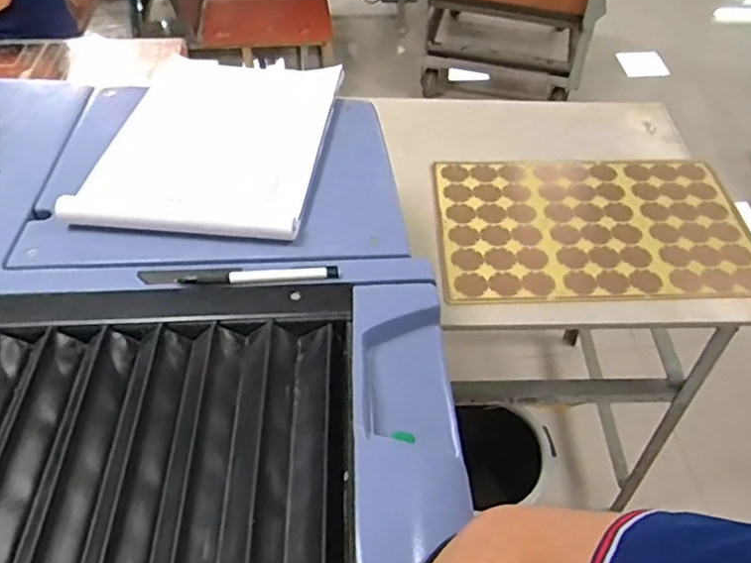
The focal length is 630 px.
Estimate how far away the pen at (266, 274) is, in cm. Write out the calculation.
Opposite edges: (177, 279), (338, 273)
True size across the line of sight: about 14.1 cm
Apparent size = sqrt((338 - 177)^2 + (279 - 273)^2) = 161 px
Depth = focal length * true size / apparent size = 630 * 14.1 / 161 = 55.2 cm
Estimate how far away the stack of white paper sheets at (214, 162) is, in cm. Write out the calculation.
Opposite edges: (55, 201), (301, 220)
True size across the line of sight: about 26.7 cm
Apparent size = sqrt((301 - 55)^2 + (220 - 201)^2) = 247 px
Depth = focal length * true size / apparent size = 630 * 26.7 / 247 = 68.1 cm
